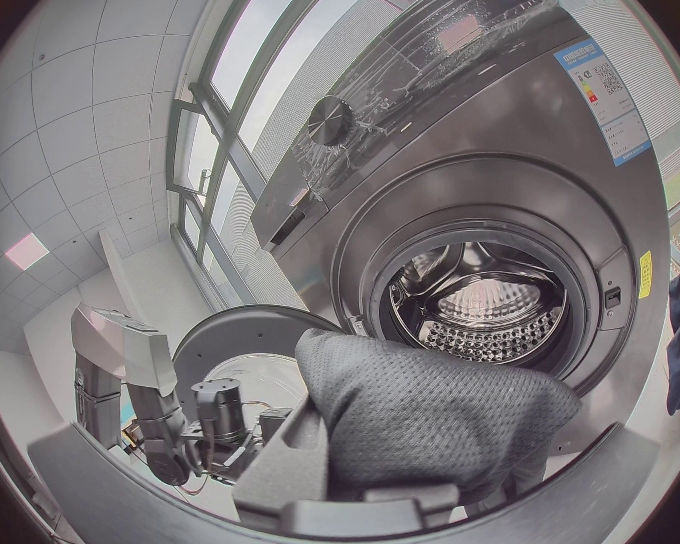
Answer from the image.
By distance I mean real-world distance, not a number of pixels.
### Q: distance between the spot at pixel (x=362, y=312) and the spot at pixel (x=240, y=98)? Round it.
185 centimeters

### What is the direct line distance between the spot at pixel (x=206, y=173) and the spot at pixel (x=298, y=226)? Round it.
227 centimeters

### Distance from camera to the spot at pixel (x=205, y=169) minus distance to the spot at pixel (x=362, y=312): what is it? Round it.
142 centimeters

